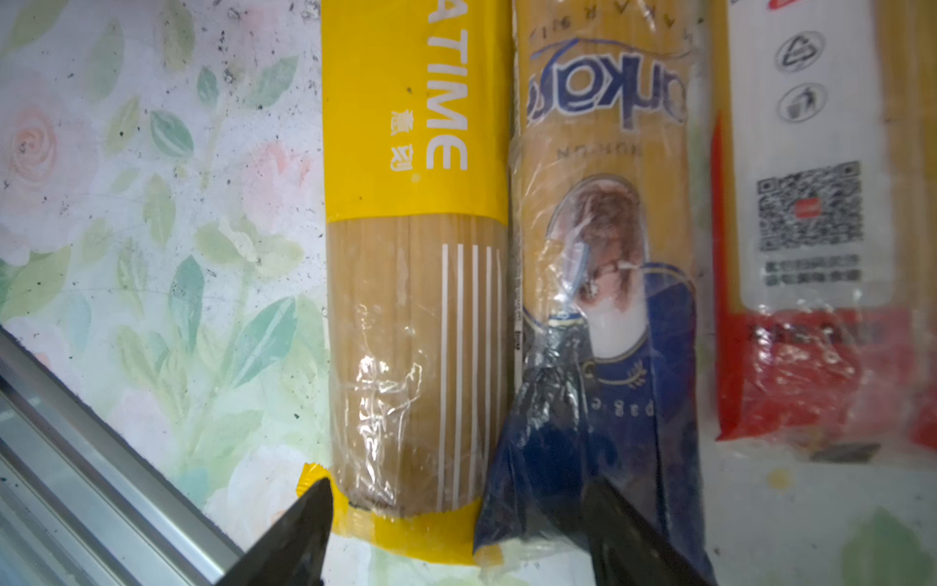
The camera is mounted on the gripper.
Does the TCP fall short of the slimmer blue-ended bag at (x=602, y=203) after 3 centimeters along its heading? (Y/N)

Y

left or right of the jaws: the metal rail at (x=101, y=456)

Left

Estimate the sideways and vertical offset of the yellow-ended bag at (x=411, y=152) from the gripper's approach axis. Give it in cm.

Left by 1.6 centimeters, up by 8.1 centimeters

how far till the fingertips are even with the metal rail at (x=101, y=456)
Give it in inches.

2.9 inches

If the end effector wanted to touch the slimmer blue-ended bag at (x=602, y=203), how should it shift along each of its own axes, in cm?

Right by 4.9 centimeters, up by 6.8 centimeters, forward by 4.9 centimeters

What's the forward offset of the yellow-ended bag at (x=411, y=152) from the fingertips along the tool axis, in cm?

7.3 centimeters

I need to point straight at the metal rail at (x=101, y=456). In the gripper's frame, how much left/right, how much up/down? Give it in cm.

Left by 20.6 centimeters, down by 6.7 centimeters

